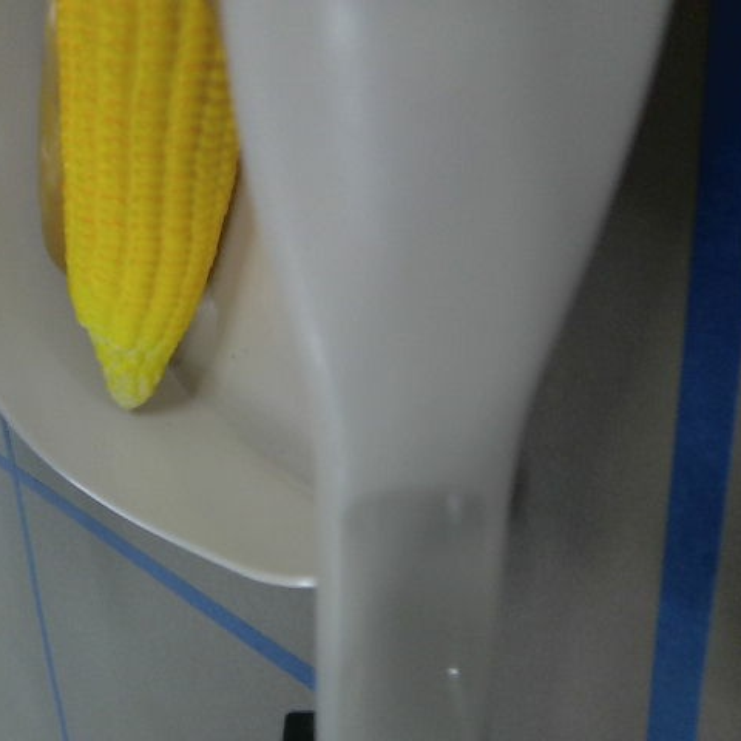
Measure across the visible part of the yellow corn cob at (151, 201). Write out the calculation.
Real size ≈ 4.5 cm
Endpoints: (64, 205), (229, 199)
Size in pixels = sqrt((229 - 64)^2 + (205 - 199)^2) = 165 px
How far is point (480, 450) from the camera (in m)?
0.146
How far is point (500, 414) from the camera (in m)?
0.145
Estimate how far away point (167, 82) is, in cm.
16.9
